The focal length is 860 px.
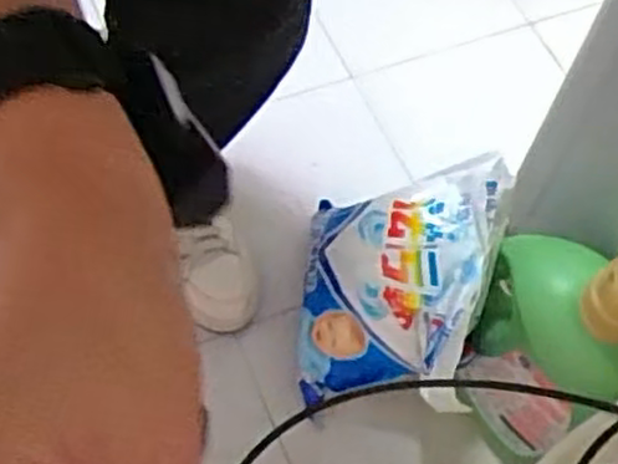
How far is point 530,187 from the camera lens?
88.5 centimetres

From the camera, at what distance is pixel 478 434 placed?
1008 millimetres

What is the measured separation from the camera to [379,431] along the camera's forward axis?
1.00 m

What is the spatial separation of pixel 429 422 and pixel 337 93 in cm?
49.9

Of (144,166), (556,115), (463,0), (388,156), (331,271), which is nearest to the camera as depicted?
(144,166)

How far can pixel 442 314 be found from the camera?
2.810ft

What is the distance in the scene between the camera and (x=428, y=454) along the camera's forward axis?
0.98m

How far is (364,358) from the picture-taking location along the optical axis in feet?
2.98

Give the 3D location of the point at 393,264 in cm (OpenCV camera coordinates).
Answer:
(8.9, 3.4, 91.3)

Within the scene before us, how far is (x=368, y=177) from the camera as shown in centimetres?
121.5

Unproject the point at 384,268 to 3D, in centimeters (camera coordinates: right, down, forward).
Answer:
(8.0, 3.8, 91.1)

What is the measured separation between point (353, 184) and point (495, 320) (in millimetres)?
368

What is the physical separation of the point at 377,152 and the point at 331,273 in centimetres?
32.8

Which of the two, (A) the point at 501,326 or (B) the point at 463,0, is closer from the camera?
(A) the point at 501,326

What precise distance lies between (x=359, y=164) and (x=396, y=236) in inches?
11.51

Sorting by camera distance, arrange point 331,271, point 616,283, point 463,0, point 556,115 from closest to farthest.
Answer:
point 616,283, point 556,115, point 331,271, point 463,0

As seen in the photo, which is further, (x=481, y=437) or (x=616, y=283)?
(x=481, y=437)

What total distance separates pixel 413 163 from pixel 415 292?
1.254ft

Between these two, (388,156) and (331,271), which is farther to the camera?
(388,156)

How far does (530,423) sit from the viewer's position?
0.89 metres

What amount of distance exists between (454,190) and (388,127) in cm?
31.0

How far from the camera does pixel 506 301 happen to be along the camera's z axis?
0.90 meters

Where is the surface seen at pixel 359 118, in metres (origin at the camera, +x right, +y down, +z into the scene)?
(0.073, -0.163, 1.244)
